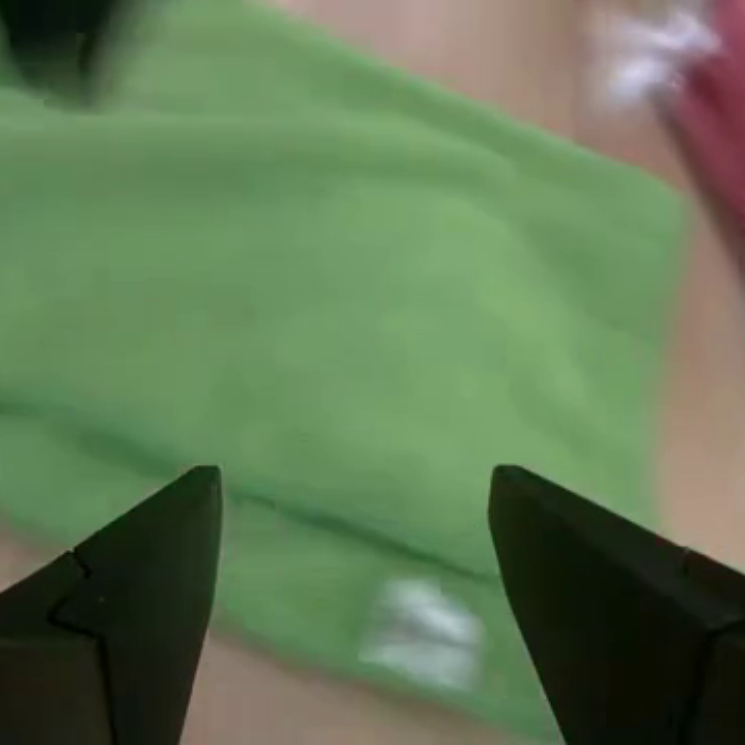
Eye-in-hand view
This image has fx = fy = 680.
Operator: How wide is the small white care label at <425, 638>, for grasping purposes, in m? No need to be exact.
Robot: 0.03 m
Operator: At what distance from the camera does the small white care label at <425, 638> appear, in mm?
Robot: 156 mm
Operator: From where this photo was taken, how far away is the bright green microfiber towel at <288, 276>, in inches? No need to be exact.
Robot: 8 in
